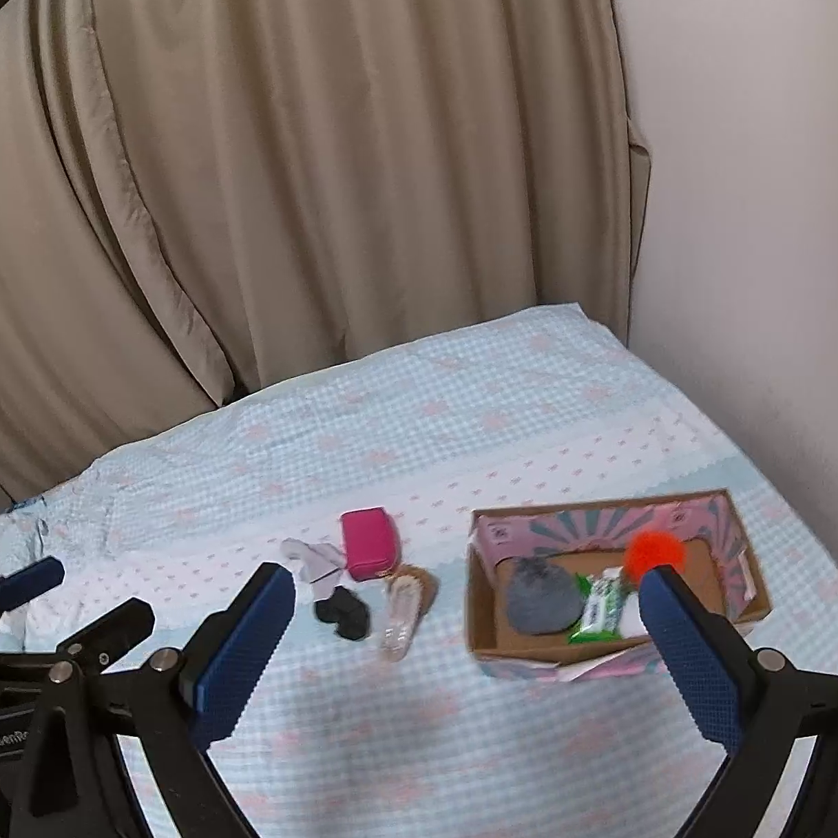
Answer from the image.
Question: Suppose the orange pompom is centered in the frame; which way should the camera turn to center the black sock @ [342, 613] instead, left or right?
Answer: left

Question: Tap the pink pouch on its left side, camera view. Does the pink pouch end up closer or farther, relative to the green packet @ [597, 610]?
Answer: closer

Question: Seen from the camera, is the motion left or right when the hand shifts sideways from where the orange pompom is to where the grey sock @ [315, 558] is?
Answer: left

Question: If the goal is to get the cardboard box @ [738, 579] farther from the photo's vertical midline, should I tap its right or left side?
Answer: left

